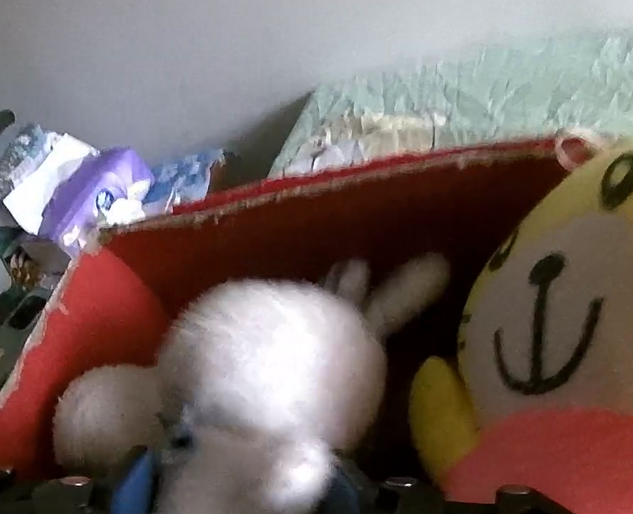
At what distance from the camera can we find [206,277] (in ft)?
0.89

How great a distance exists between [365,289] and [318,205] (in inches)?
1.63

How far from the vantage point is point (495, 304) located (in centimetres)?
15.2

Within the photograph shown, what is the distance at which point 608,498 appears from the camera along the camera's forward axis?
0.318 feet

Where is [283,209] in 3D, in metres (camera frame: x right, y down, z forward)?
(-0.014, -0.020, 0.224)

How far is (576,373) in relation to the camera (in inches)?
4.63

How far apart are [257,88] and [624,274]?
1.942ft

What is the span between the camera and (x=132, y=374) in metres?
0.21

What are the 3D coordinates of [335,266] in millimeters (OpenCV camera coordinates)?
(9, 4, 235)

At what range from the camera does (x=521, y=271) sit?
0.15 metres

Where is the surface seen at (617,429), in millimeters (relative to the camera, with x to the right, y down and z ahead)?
(72, 37, 104)

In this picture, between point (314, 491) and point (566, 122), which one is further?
point (566, 122)

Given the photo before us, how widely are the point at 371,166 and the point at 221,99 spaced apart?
0.51 m

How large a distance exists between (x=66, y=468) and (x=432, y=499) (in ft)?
0.56

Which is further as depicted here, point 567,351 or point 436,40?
point 436,40

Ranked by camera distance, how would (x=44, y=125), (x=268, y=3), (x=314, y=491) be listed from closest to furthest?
(x=314, y=491)
(x=268, y=3)
(x=44, y=125)

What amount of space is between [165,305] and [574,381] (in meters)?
0.24

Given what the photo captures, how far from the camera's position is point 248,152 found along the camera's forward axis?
72.1cm

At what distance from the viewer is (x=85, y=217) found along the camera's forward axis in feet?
1.76

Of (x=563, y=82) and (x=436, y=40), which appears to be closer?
(x=563, y=82)

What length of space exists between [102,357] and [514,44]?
1.663 ft

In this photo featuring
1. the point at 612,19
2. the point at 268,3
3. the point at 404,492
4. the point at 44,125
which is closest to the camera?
the point at 404,492

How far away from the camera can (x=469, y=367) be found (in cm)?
15.7
